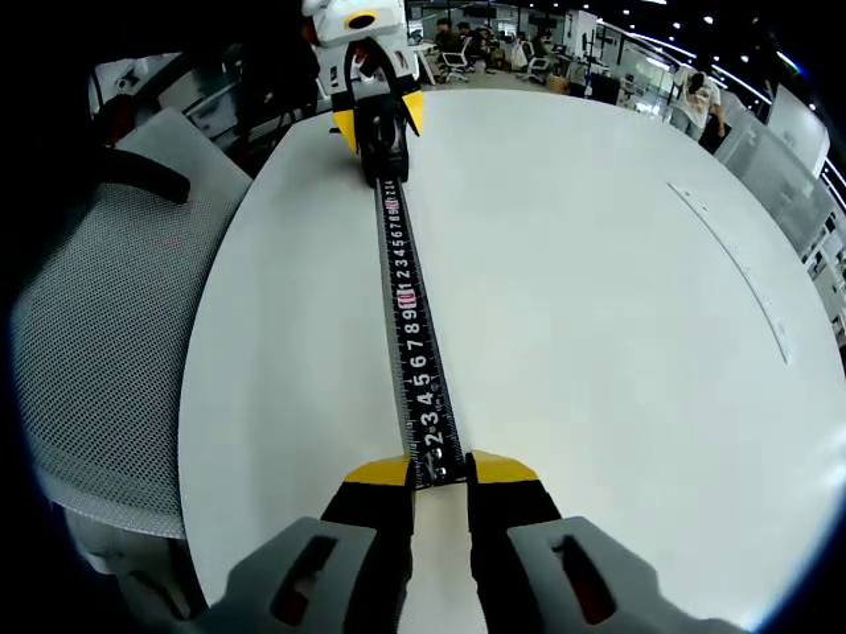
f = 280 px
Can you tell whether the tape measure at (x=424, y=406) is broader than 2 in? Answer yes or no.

No

